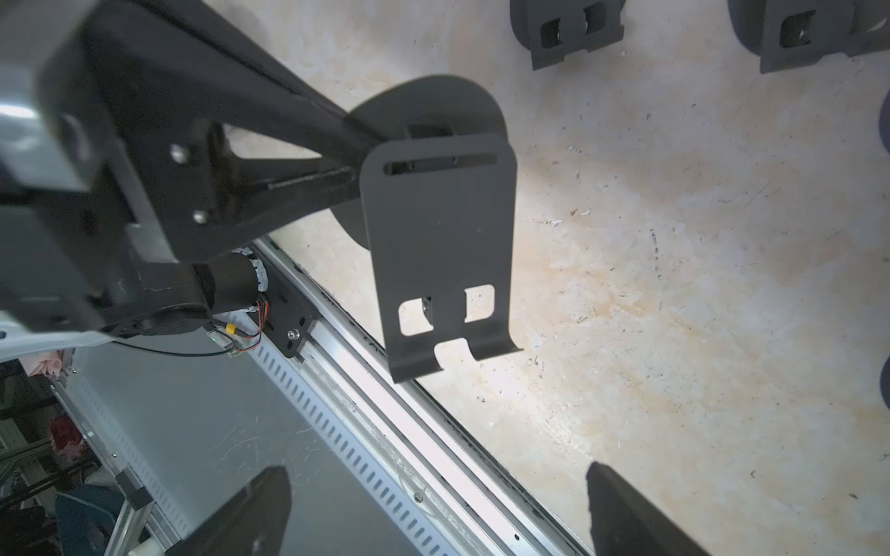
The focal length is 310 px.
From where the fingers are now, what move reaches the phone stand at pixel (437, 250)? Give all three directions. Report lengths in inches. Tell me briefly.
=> The phone stand at pixel (437, 250) is 0.1 inches left, 2.0 inches up and 1.8 inches forward.
